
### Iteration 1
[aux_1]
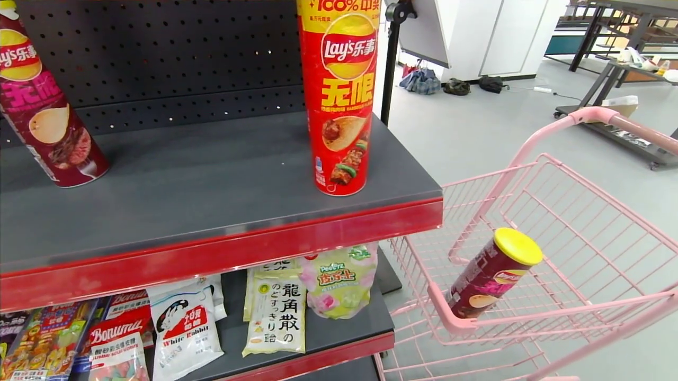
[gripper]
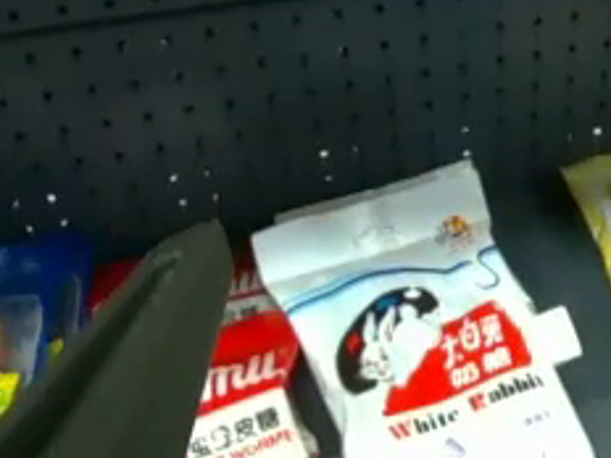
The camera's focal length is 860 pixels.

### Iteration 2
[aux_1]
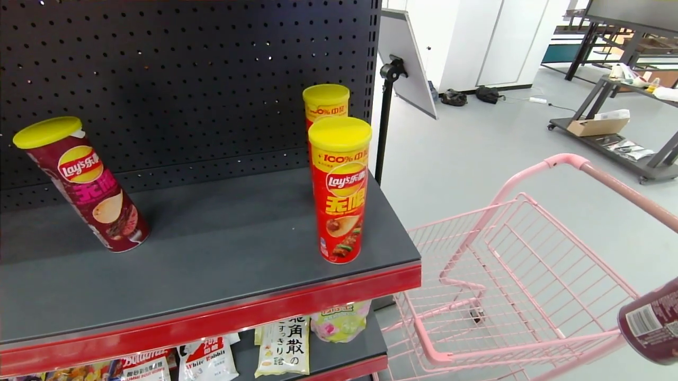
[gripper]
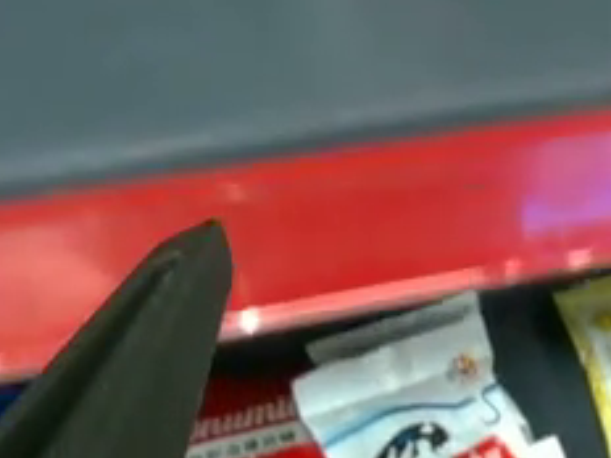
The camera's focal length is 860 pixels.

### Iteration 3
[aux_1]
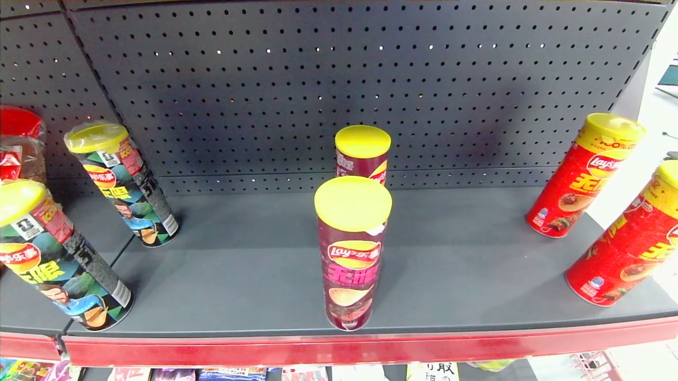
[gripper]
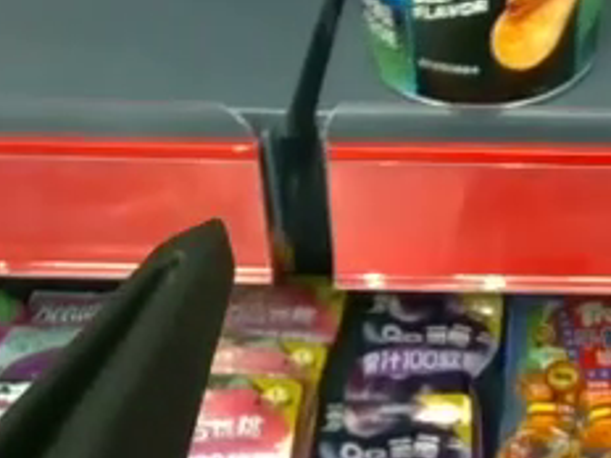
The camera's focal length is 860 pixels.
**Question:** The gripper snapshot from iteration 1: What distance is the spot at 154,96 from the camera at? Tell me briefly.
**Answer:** Maybe 22 inches.

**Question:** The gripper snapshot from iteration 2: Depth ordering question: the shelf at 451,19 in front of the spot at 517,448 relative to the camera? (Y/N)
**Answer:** Y

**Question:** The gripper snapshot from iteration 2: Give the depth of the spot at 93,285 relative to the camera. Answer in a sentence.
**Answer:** The depth is 9 inches.

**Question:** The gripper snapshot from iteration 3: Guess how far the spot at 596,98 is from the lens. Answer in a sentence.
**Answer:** Its depth is about 9 inches.

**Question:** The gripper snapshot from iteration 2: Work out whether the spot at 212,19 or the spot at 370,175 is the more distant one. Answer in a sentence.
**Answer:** I'd go with the spot at 212,19.

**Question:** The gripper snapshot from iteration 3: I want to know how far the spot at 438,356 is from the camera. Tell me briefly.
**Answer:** About 25 inches from the camera.

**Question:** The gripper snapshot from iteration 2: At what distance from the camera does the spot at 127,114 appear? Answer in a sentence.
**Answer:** It's 9 inches away.

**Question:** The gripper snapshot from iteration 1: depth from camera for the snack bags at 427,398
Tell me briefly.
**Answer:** 18 inches, roughly.

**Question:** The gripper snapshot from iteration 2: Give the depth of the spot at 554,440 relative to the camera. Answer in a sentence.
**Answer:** The camera is 22 inches from the spot at 554,440.

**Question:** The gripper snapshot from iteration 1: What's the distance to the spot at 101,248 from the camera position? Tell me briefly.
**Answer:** Somewhere near 24 inches.

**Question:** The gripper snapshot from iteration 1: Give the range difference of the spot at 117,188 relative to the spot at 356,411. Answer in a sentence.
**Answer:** It's 5 inches deeper.

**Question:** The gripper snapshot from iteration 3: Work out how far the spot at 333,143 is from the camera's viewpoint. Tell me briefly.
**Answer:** 9 inches or so.

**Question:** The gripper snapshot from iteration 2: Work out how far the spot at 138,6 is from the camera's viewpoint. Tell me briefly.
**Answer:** Roughly 11 inches from the viewpoint.

